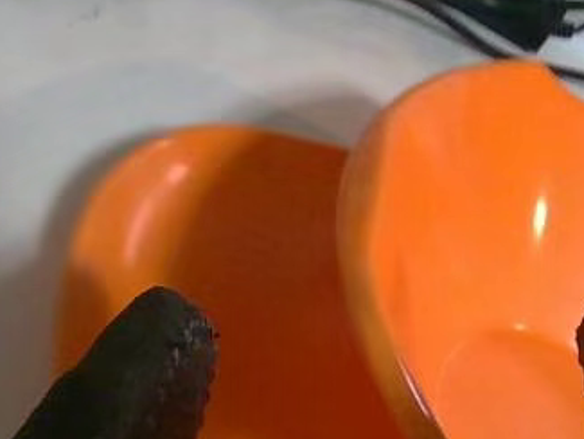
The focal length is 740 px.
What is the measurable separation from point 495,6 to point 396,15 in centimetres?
7.1

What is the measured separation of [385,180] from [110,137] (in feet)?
0.375

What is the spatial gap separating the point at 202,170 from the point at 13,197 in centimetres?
4.9

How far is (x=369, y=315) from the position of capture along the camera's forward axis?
0.108m

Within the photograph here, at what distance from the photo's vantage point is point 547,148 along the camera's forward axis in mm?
220

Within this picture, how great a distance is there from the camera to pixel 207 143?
21.1cm

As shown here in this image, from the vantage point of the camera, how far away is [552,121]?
0.219 metres

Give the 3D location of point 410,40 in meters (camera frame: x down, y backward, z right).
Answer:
(-0.092, -0.379, 0.062)

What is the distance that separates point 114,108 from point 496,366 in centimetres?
14.5

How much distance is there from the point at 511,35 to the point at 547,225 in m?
0.241

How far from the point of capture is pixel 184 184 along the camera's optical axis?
0.198 meters

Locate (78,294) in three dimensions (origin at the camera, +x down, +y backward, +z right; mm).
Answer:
(17, -160, -47)

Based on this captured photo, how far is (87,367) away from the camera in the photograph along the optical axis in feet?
0.253

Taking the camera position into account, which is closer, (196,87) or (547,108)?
(547,108)

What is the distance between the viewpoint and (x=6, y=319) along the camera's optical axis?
166 mm

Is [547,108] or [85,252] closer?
[85,252]

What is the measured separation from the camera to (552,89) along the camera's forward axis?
0.712 ft

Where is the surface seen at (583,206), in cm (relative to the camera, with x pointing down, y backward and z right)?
(-0.4, -22.9, 9.4)

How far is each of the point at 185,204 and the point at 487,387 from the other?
10.0cm

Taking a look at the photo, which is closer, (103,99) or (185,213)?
(185,213)

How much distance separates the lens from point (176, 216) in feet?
0.623

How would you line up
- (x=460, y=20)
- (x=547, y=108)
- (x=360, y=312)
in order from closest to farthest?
1. (x=360, y=312)
2. (x=547, y=108)
3. (x=460, y=20)

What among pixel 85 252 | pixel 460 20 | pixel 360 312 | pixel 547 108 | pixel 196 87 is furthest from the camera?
pixel 460 20
